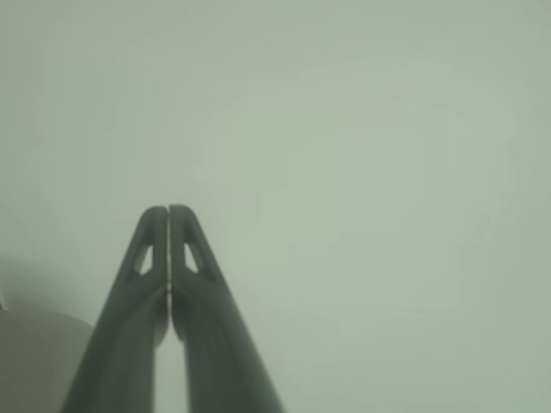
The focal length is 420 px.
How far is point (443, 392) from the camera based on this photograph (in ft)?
3.684

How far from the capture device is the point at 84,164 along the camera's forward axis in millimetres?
670

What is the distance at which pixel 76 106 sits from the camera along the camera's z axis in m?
0.611

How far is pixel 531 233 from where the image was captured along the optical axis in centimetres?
86.4

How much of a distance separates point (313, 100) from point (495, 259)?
0.490 metres

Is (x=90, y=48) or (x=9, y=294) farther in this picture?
(x=9, y=294)

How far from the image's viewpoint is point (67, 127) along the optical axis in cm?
62.8

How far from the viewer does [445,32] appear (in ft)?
2.087

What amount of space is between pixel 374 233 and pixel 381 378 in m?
0.441

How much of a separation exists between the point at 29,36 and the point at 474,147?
2.331ft

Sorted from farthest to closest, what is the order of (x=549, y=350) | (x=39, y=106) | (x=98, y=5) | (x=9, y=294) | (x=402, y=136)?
(x=549, y=350)
(x=9, y=294)
(x=402, y=136)
(x=39, y=106)
(x=98, y=5)

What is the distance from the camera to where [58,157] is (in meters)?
0.655

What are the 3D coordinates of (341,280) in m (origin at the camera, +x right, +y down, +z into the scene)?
(0.127, 0.144, 0.885)

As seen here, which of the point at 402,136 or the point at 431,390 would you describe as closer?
the point at 402,136

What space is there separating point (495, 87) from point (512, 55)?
48mm

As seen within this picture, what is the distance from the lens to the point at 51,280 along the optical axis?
2.648 feet

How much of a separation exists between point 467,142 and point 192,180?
0.444 m

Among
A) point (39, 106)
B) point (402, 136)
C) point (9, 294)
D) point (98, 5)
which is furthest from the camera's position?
point (9, 294)

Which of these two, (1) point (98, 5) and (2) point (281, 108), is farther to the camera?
(2) point (281, 108)

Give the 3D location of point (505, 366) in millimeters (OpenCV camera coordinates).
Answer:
(508, 359, 1081)

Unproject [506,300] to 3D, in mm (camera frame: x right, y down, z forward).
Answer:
(453, 186, 958)

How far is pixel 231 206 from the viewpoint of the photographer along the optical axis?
2.481 feet

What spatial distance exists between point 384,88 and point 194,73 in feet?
0.931
